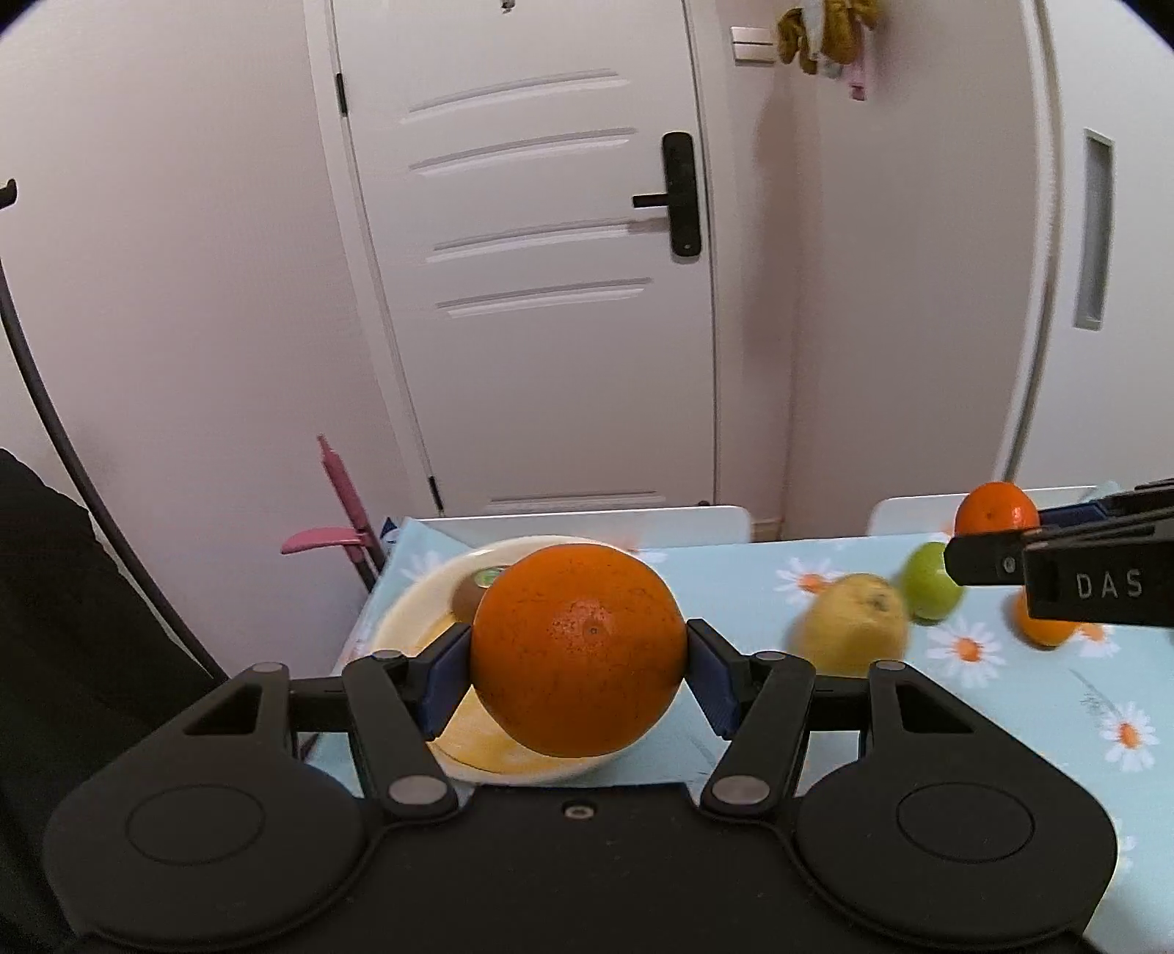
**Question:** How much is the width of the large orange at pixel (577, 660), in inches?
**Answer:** 2.1

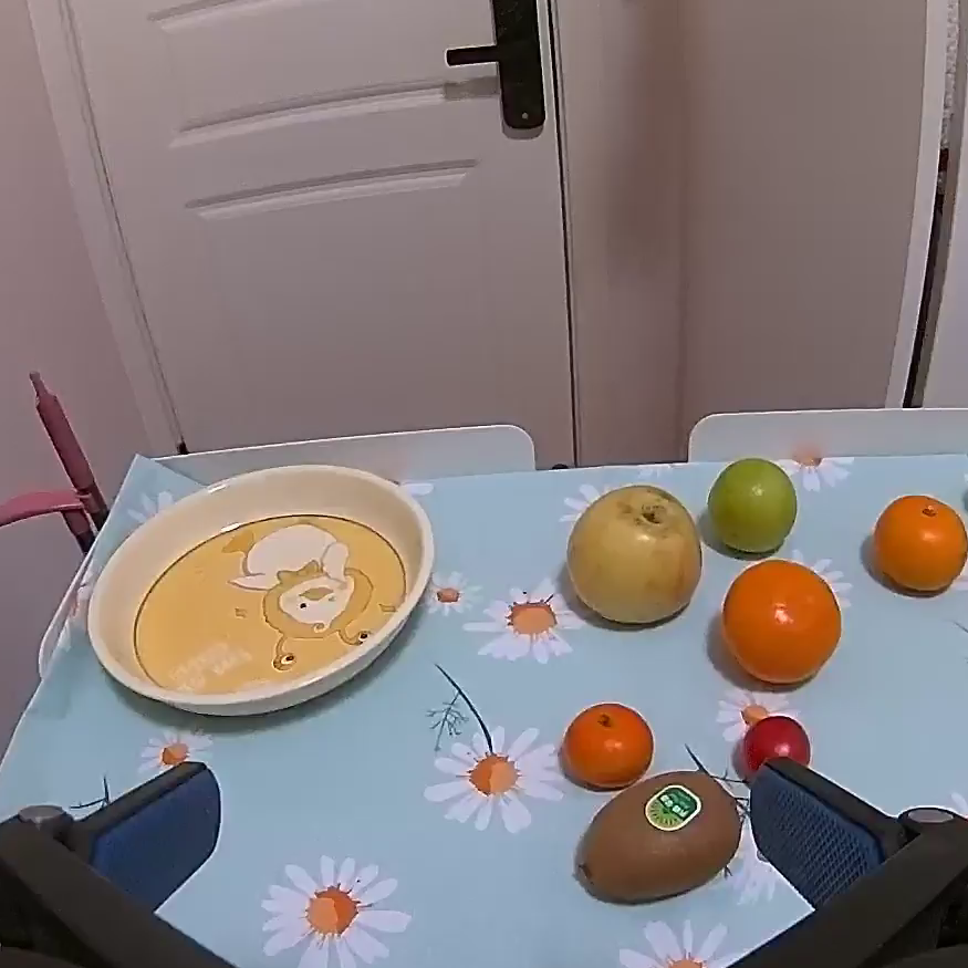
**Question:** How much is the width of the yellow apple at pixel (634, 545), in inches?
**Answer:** 2.7

